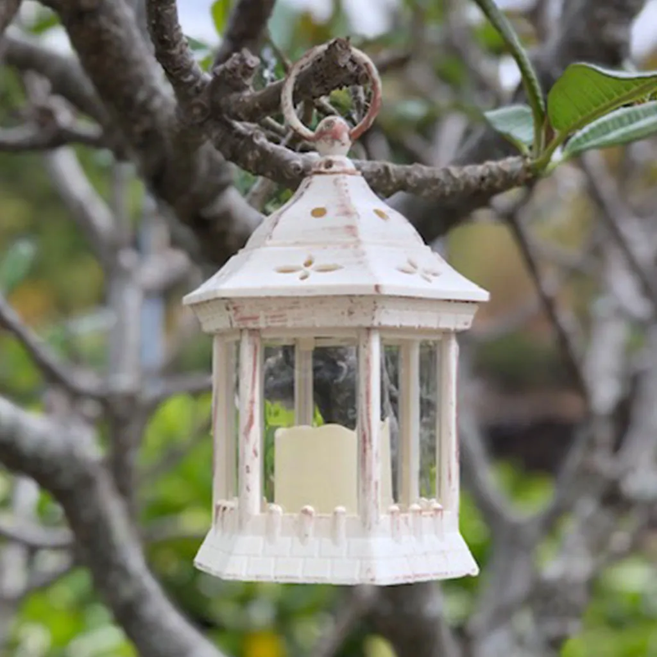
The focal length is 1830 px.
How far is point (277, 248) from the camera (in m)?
0.548
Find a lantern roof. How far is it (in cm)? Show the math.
Location: (336, 233)
Edges: (265, 219), (486, 293)
Span in the image = sqrt((486 - 265)^2 + (293 - 219)^2) = 233 px
Physical span: about 7.0 cm
Depth = focal length * physical span / span in the image = 1830 * 7.0 / 233 = 55.0 cm
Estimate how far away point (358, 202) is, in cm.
55.6
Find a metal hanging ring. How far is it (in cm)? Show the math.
Location: (301, 65)
Edges: (280, 100), (380, 86)
Span in the image = sqrt((380 - 280)^2 + (100 - 86)^2) = 101 px
Physical span: about 3.1 cm
Depth = focal length * physical span / span in the image = 1830 * 3.1 / 101 = 56.2 cm
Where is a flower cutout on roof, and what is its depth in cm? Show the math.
Location: (307, 268)
Edges: (276, 270), (341, 266)
Span in the image = sqrt((341 - 276)^2 + (270 - 266)^2) = 65 px
Physical span: about 1.9 cm
Depth = focal length * physical span / span in the image = 1830 * 1.9 / 65 = 53.5 cm
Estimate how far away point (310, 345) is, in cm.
58.6
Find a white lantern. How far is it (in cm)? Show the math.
Location: (310, 308)
Edges: (334, 580), (354, 52)
Span in the image = sqrt((354 - 334)^2 + (580 - 52)^2) = 528 px
Physical span: about 15.9 cm
Depth = focal length * physical span / span in the image = 1830 * 15.9 / 528 = 55.1 cm
